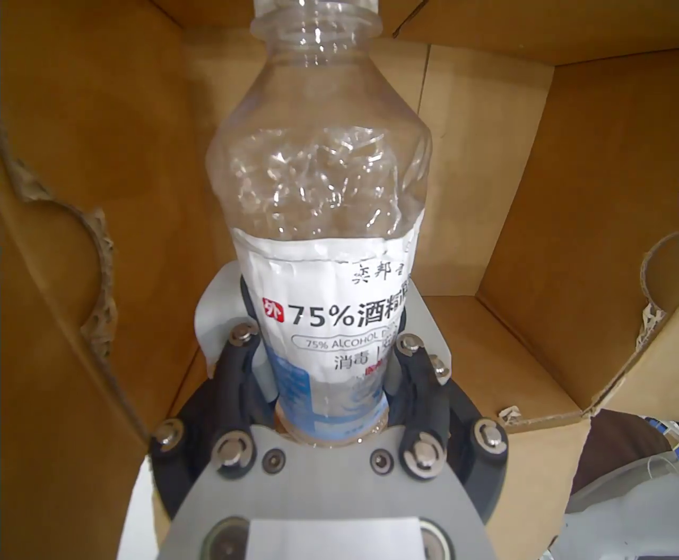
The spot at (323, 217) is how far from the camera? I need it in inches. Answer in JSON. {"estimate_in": 3}
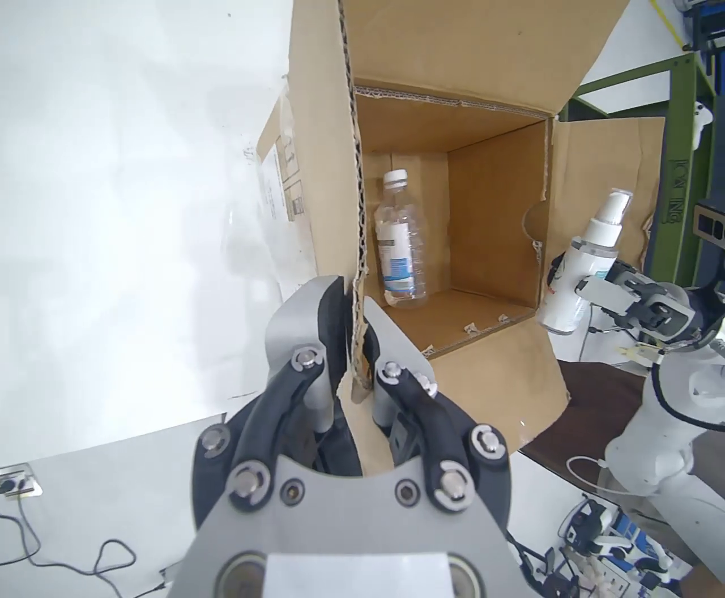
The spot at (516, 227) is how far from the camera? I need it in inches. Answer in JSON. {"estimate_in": 13}
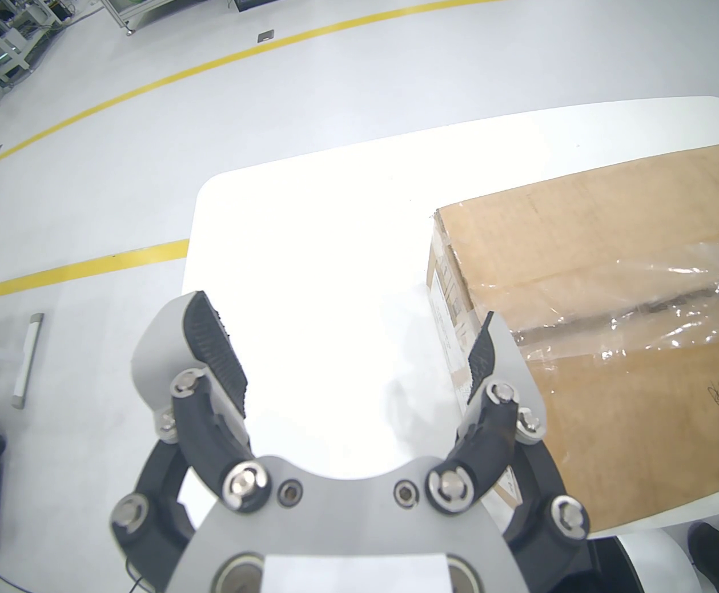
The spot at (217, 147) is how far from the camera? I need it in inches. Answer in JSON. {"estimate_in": 60}
